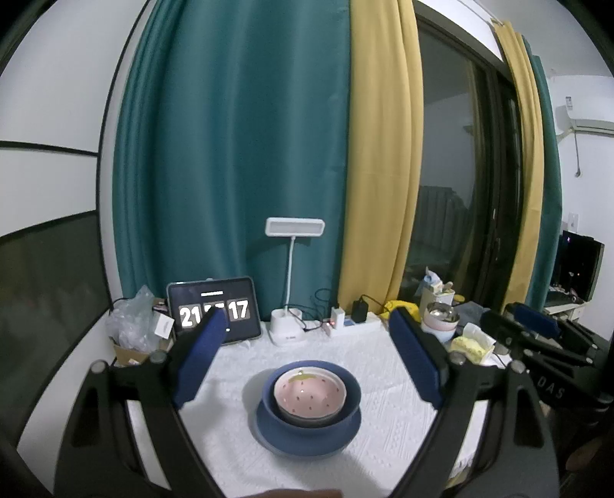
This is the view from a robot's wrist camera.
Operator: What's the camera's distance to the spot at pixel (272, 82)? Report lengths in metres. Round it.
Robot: 0.53 metres
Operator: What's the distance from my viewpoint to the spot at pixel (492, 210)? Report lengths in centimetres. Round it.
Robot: 101 centimetres
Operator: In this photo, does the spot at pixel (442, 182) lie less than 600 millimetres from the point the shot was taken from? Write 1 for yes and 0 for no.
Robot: 0
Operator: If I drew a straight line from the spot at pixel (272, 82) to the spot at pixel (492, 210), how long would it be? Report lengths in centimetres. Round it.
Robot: 126 centimetres
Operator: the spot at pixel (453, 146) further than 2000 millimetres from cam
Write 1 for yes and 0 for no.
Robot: 0
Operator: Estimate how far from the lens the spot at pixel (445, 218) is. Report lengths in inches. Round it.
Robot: 49 inches
